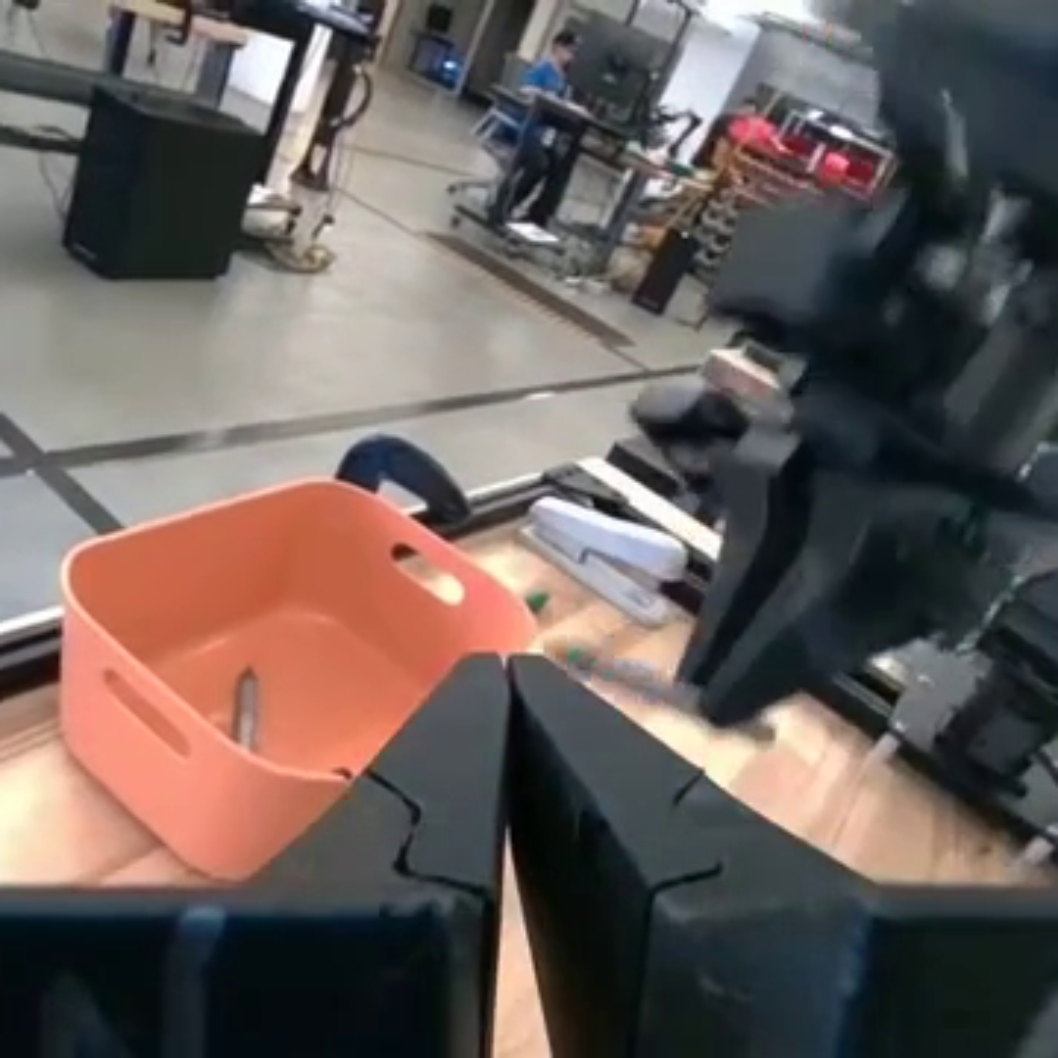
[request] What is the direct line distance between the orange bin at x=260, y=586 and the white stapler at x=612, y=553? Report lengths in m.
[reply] 0.297 metres
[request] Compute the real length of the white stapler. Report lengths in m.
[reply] 0.105 metres
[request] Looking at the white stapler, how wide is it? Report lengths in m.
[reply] 0.054 metres
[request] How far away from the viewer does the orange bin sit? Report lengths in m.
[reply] 0.496 metres
